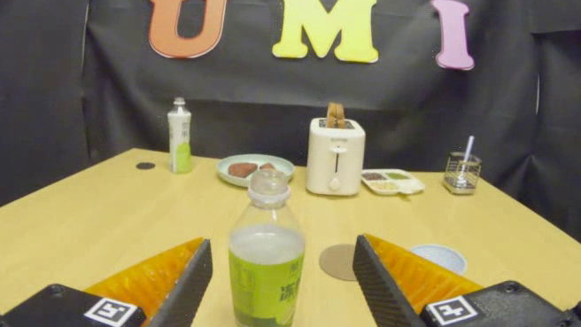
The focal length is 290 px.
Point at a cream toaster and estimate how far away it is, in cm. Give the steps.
Pixel: (334, 169)
Edge pixels: (307, 154), (363, 158)
Apparent size = √((363 - 307)² + (158 - 154)²) = 56 px
Physical size ≈ 12.2 cm
Depth = focal length × physical size / apparent size = 290 × 12.2 / 56 = 63.2 cm
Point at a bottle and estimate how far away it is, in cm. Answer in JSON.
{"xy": [267, 240], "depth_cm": 17.3}
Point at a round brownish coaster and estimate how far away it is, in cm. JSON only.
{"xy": [337, 253], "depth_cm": 37.0}
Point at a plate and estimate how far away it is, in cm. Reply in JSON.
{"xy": [223, 174], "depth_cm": 65.2}
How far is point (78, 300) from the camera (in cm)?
5.9
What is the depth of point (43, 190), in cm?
44.3
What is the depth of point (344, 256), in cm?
36.2
